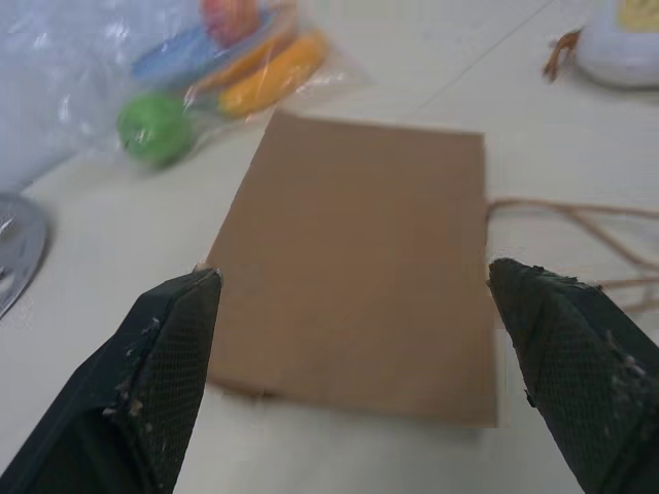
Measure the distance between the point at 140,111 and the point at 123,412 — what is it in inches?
16.68

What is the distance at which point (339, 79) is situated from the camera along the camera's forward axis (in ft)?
1.489

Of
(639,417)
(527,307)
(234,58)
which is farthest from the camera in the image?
(234,58)

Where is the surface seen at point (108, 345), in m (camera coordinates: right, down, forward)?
(-0.035, 0.016, 0.065)

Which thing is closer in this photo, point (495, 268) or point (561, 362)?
point (561, 362)

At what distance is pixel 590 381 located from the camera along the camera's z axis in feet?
0.216

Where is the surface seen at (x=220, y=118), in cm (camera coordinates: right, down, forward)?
(-11.8, -14.1, 44.8)

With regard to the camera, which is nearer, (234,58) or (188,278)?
(188,278)

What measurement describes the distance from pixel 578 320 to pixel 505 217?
21.7 cm

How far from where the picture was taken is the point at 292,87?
456 millimetres

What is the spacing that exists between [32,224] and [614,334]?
1.748 ft

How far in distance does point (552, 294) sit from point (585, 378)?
0.016 meters

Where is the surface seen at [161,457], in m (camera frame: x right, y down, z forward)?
(-0.027, 0.034, 0.065)

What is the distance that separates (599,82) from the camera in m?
0.342

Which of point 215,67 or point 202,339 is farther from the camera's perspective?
point 215,67

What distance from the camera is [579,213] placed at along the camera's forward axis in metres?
0.257

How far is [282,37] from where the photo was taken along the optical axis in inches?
18.06

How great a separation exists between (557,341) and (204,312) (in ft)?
0.233

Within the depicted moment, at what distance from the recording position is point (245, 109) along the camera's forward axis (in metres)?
0.451

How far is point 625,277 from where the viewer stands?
22.5 centimetres

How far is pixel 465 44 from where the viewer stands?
443 millimetres

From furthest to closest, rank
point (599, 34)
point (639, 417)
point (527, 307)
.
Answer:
point (599, 34), point (527, 307), point (639, 417)

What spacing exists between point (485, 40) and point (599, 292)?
1.472 ft
